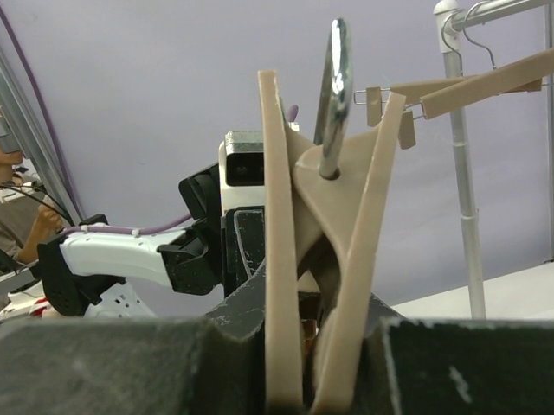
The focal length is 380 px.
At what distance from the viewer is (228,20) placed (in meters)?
0.697

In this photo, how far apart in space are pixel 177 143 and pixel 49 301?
1.188 ft

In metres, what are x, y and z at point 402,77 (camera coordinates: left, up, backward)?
(-0.247, 0.257, -0.718)

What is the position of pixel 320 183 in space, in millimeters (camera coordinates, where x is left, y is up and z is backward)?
(-11, 6, -89)

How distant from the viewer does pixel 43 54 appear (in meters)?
0.726

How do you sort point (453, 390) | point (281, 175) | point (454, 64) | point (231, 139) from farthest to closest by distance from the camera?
point (454, 64)
point (231, 139)
point (281, 175)
point (453, 390)

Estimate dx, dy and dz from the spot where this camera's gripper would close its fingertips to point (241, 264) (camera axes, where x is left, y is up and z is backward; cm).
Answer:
(3.7, -2.5, -13.6)

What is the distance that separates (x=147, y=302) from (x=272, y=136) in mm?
874

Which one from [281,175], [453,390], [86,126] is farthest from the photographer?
[86,126]

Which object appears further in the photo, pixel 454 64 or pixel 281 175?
pixel 454 64

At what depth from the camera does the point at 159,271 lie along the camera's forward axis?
0.443m

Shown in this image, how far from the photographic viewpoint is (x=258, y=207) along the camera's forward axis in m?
0.296

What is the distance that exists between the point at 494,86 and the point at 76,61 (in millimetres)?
714

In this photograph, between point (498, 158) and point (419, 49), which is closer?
point (419, 49)

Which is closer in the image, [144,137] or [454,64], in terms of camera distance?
[454,64]

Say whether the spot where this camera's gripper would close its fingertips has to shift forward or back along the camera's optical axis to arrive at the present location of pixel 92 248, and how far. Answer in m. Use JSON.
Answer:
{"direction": "forward", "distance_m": 0.343}

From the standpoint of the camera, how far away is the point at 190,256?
0.405m

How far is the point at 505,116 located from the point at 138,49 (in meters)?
0.744

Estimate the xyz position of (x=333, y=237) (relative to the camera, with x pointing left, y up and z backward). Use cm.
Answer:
(-1.2, -0.6, -8.0)

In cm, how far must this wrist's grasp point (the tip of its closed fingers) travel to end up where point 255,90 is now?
63.8

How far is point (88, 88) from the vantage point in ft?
2.438

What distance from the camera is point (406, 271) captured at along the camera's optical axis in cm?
85.5

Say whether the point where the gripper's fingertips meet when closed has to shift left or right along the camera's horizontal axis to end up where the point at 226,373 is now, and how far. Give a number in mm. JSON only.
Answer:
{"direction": "left", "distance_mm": 16}

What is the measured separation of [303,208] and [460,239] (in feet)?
2.792

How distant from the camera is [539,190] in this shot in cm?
79.3

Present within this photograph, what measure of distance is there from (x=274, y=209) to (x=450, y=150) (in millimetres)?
784

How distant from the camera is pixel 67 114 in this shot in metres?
0.759
